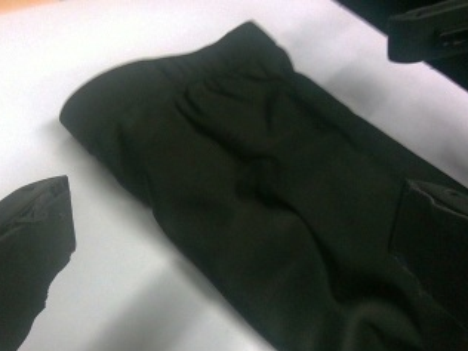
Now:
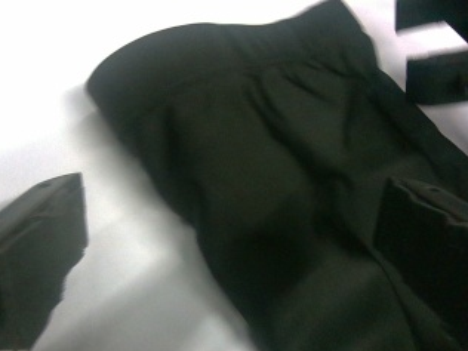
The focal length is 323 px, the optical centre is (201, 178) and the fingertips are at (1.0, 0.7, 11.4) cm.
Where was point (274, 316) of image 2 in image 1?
[220, 265]
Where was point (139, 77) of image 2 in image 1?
[96, 103]
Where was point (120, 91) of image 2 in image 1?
[84, 116]
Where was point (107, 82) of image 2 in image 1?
[74, 111]
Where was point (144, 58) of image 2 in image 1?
[98, 91]
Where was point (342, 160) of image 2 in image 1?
[268, 145]
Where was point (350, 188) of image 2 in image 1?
[275, 164]
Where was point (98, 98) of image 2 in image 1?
[68, 123]
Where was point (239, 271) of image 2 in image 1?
[191, 235]
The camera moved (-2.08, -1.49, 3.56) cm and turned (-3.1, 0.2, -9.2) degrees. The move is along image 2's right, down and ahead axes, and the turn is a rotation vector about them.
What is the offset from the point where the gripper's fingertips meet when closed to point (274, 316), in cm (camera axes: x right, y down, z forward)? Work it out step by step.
Same point in image 1: (220, 265)
Lens distortion: small
Without the rotation = (220, 265) rotated by (3.1, -0.2, 9.2) degrees = (206, 248)
Shift in x = 206 - 274 = -68 px
Pixels from centre = 206 - 201 = 5 px
Depth = (focal length * move right - pixels from centre * move ahead) / shift = (323 * (-2.08) - 5 * 3.56) / (-68) = (-671.84 - 17.8) / (-68) = -689.64 / (-68) = 10.1 cm
Right of the camera = (x - centre x) * depth / focal length = (274 - 201) * 10.1 / 323 = 2.3 cm
Down from the camera = (y - centre y) * depth / focal length = (316 - 178) * 10.1 / 323 = 4.3 cm
Offset = (right, down, depth) - fingertips = (2.3, 4.3, 10.1) - (1.0, 0.7, 11.4) = (1.3, 3.6, -1.3) cm
Between the fingers? no
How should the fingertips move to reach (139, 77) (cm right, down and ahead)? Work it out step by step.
Same point in image 1: (96, 103)
Lens distortion: small
Without the rotation = (96, 103) rotated by (3.1, -0.2, 9.2) degrees = (108, 68)
Shift in x = 108 - 139 = -31 px
Pixels from centre = 108 - 201 = -93 px
Depth = (focal length * move right - pixels from centre * move ahead) / shift = (323 * (-2.08) - (-93) * 3.56) / (-31) = (-671.84 - (-331.08)) / (-31) = -340.76 / (-31) = 11.0 cm
Right of the camera = (x - centre x) * depth / focal length = (139 - 201) * 11.0 / 323 = -2.1 cm
Down from the camera = (y - centre y) * depth / focal length = (77 - 178) * 11.0 / 323 = -3.4 cm
Offset = (right, down, depth) - fingertips = (-2.1, -3.4, 11.0) - (1.0, 0.7, 11.4) = (-3.1, -4.1, -0.4) cm
Between the fingers? no
